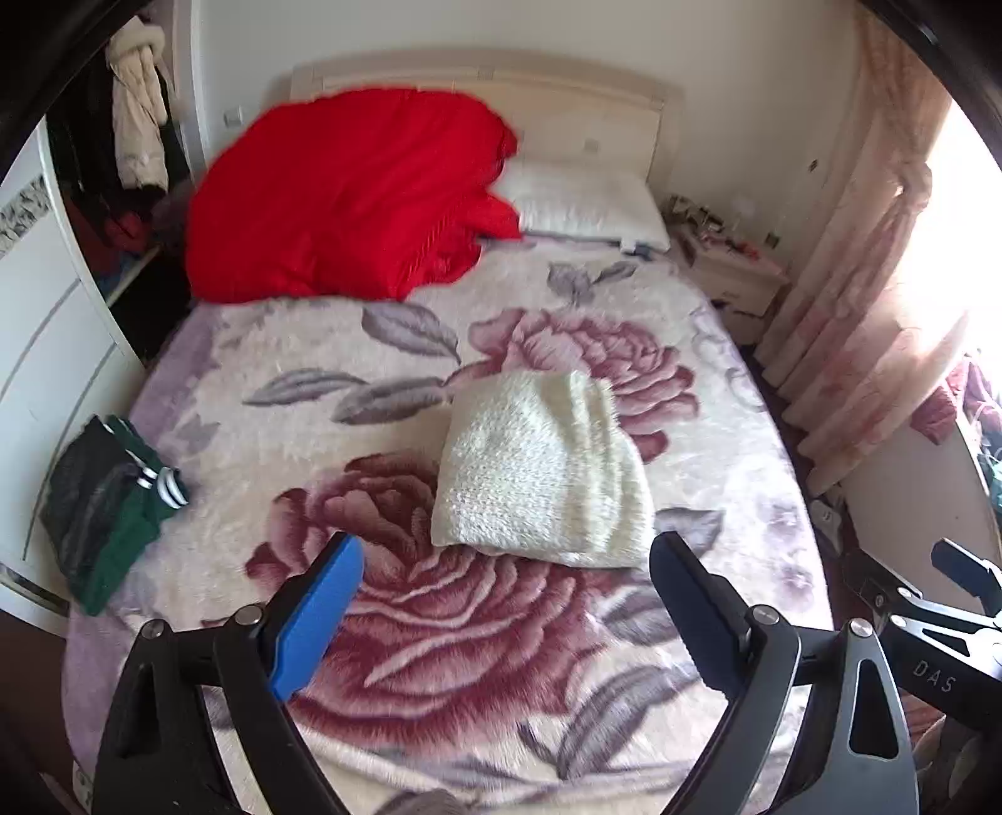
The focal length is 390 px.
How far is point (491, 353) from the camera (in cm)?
69.6
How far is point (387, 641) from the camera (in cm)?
38.9
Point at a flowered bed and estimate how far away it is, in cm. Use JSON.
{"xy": [207, 389], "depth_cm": 58.3}
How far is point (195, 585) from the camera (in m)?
0.379
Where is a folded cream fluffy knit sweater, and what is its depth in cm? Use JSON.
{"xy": [539, 471], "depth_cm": 45.2}
